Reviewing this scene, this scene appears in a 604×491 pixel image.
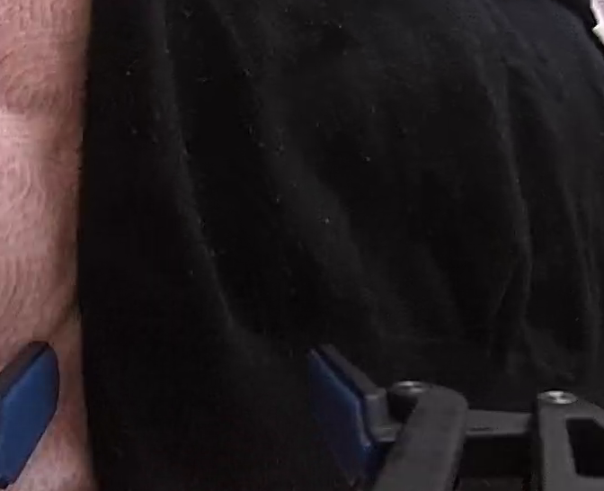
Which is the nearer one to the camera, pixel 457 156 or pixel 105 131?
pixel 105 131

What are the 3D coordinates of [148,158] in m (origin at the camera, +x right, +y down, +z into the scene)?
(-0.039, -0.022, 0.168)

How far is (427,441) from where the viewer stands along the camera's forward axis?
0.089 meters

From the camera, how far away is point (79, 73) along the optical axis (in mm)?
174

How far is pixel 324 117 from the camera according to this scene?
0.755 feet

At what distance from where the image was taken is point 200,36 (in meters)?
0.199

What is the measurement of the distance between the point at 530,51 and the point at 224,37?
0.238 m

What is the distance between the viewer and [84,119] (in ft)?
0.547

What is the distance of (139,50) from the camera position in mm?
175

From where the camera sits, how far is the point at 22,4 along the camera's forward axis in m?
0.166

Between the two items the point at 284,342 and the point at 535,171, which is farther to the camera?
the point at 535,171

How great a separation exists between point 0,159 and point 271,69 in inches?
3.83

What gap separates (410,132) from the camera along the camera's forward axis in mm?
257

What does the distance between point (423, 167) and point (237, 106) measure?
8.8 centimetres

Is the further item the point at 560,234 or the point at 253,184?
the point at 560,234

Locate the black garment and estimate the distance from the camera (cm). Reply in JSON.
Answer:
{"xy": [350, 72], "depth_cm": 24.3}

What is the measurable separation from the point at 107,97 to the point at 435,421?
11.9 cm

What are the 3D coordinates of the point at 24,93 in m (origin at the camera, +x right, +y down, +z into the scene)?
(-0.072, -0.040, 0.163)
